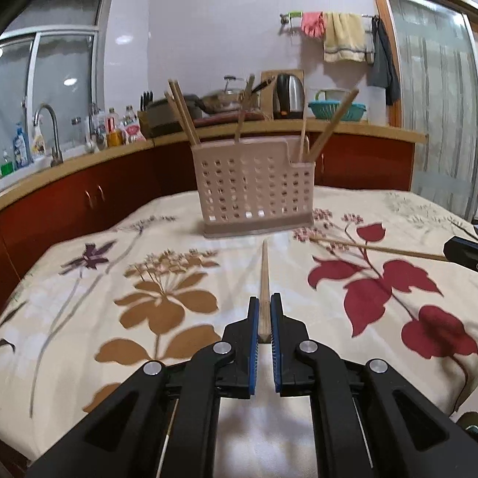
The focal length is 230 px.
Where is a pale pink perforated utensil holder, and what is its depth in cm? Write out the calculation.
Location: (254, 188)
Endpoints: (198, 190), (314, 180)
Span in pixels = √((314 − 198)² + (190 − 180)²) = 116 px
Real span ≈ 18.0 cm
Distance = focal length × real span ÷ span in pixels = 230 × 18.0 ÷ 116 = 35.7 cm
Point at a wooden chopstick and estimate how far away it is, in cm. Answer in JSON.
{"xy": [348, 100], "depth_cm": 23.5}
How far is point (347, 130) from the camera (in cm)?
64.3
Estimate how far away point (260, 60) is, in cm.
102.9
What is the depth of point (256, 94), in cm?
90.9
